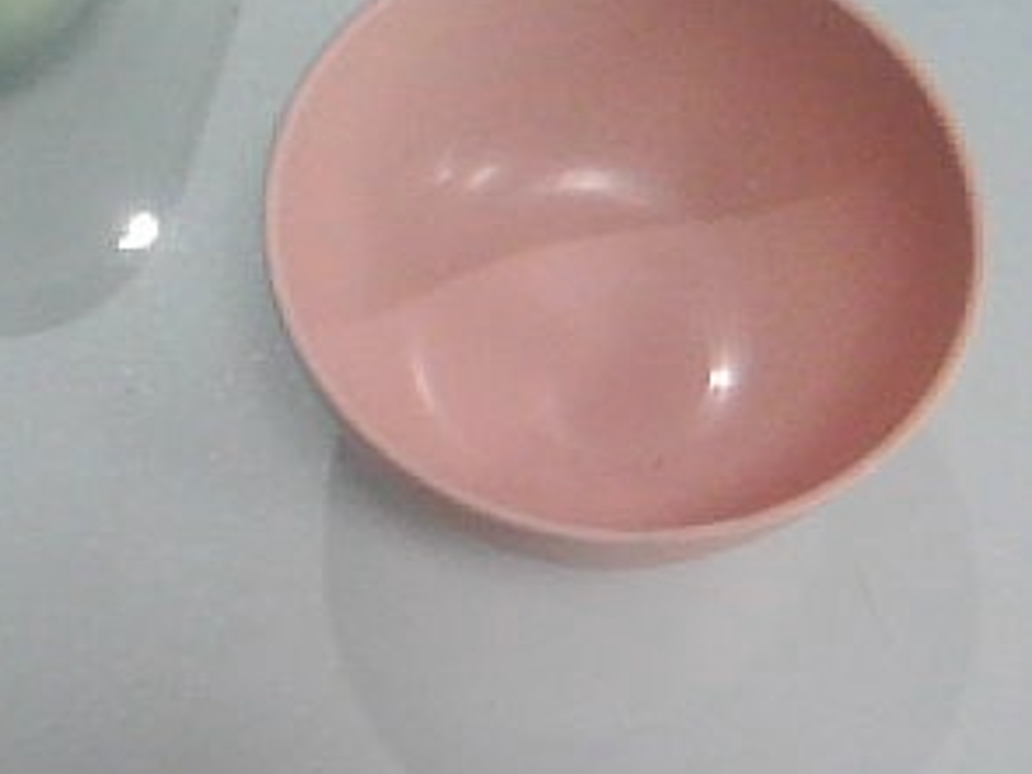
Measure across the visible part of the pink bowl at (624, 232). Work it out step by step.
True size ≈ 13.2 cm
Opposite edges: (305, 77), (937, 393)
Size in the image = sqrt((937 - 305)^2 + (393 - 77)^2) = 707 px
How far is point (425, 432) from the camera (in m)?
0.356
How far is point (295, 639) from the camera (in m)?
0.361
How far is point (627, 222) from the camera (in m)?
0.374
